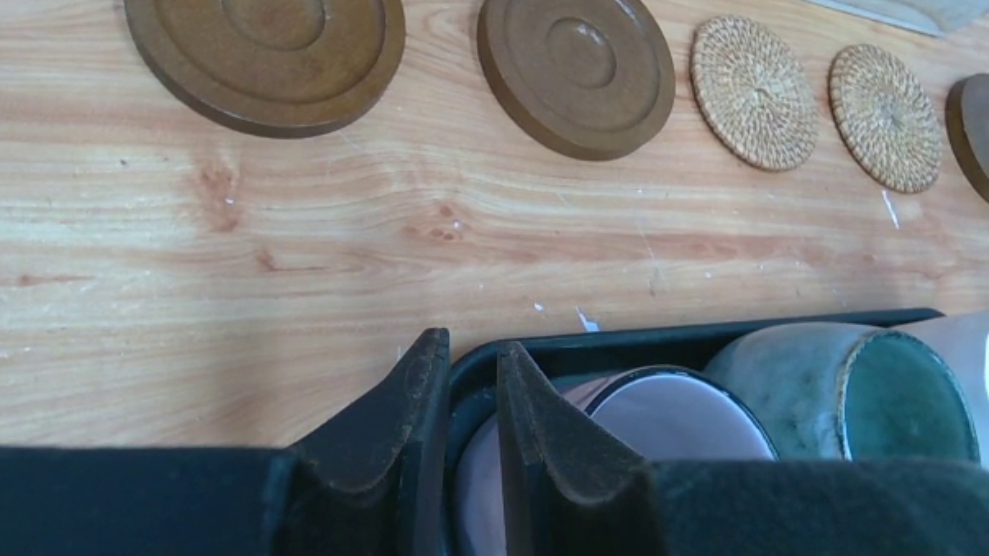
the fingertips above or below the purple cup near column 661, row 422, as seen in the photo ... Above
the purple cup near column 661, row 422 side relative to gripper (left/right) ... Right
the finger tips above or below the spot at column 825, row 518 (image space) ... Above
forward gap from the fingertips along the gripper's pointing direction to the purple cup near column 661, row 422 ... 2 cm
